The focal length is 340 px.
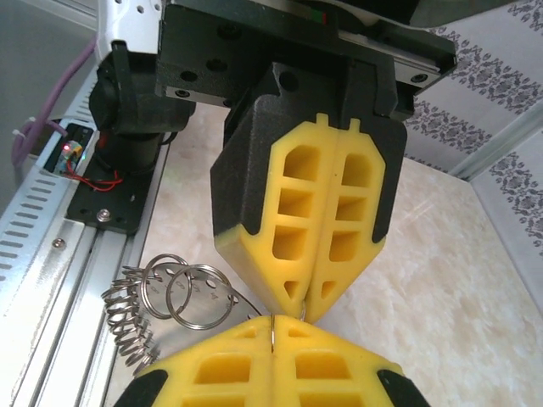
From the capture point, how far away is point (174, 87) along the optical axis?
117 millimetres

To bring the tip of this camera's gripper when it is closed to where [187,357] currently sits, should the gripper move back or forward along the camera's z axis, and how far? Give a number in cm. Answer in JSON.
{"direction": "back", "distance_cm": 2.4}

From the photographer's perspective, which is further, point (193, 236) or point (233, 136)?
point (193, 236)

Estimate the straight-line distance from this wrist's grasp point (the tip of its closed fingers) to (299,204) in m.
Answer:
0.04

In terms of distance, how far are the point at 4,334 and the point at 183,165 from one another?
0.26 m

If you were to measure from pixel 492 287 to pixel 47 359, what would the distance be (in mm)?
666

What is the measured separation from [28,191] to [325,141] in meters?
0.35

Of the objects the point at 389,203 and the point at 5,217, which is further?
the point at 5,217

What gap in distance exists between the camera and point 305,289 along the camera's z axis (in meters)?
0.10

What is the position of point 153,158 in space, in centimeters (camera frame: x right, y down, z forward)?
(-13.7, -5.7, 38.9)

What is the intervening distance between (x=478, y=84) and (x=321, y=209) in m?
0.77

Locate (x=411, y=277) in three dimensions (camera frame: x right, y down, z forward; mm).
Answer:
(215, 109, 513)

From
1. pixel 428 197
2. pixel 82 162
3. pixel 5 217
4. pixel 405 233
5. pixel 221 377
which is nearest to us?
pixel 221 377

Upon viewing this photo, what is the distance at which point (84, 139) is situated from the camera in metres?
0.40

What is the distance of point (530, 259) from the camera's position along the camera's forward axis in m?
0.69

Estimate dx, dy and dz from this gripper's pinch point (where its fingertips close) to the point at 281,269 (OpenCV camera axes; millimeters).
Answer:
(2, -17, 4)

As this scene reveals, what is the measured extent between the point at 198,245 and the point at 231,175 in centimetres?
29.1

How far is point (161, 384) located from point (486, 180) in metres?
0.96

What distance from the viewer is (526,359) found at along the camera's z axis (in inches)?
20.46

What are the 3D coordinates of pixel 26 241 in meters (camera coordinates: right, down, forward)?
(-0.226, 0.031, 0.305)

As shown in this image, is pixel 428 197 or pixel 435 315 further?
pixel 428 197

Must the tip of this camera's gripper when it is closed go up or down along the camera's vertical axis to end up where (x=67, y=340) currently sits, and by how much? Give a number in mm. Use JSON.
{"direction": "down", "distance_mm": 75}

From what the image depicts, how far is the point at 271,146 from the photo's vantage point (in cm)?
9.0

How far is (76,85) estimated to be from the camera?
443 mm

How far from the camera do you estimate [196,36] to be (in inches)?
3.55

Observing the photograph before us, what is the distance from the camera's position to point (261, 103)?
3.47 inches

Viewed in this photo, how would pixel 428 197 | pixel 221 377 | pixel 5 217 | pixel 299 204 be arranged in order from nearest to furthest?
pixel 221 377
pixel 299 204
pixel 5 217
pixel 428 197
